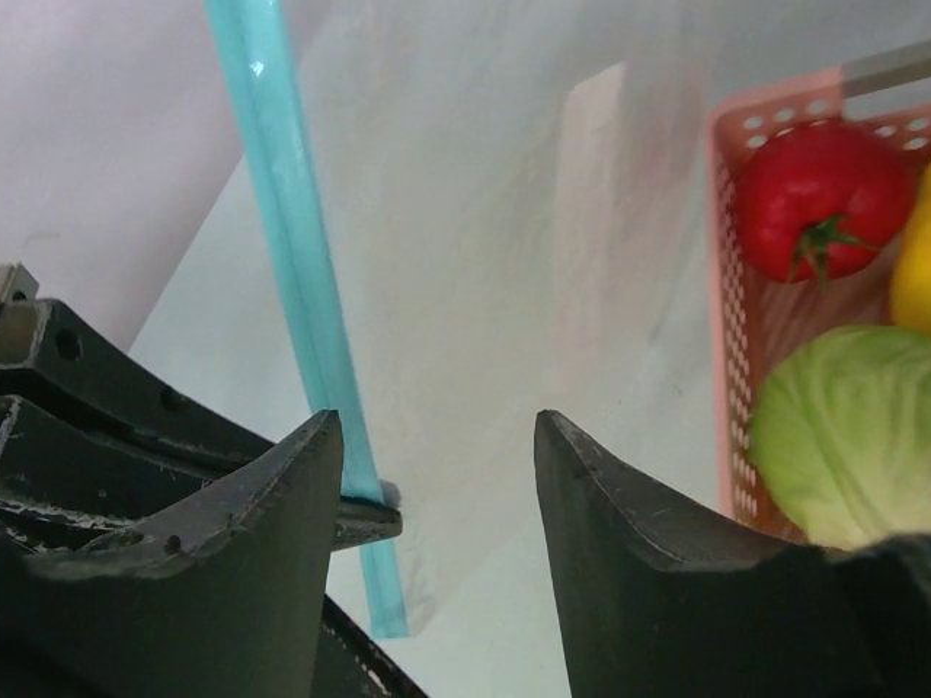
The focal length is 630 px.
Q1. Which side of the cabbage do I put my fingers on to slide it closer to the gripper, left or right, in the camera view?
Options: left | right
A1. right

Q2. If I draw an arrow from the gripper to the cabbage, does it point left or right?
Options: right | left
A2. right

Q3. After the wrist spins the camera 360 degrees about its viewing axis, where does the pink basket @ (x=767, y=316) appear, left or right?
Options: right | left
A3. right

